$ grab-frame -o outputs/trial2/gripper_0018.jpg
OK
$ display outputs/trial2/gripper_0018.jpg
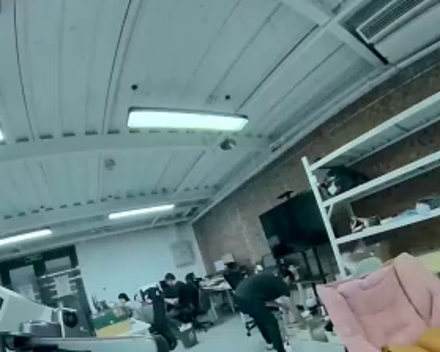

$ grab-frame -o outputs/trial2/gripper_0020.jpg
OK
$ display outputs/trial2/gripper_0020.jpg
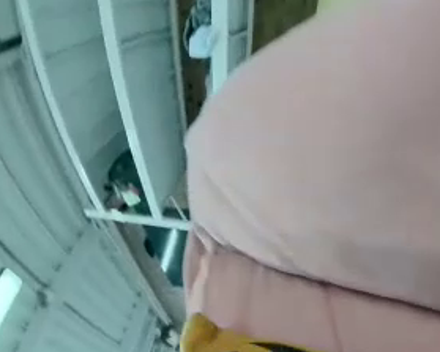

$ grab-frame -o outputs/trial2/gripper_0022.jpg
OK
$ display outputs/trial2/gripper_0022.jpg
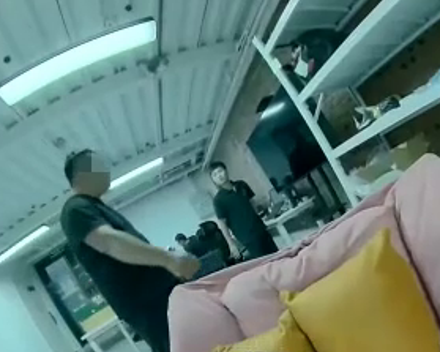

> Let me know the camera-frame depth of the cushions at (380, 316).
I'd estimate 0.21 m.
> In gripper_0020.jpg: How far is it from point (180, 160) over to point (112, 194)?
About 0.54 m, straight-line.
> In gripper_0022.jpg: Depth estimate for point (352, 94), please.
The depth is 1.79 m.
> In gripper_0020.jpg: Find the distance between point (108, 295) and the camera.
The camera is 3.22 m from point (108, 295).
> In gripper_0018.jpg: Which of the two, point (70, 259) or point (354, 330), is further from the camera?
Point (70, 259) lies farther out.
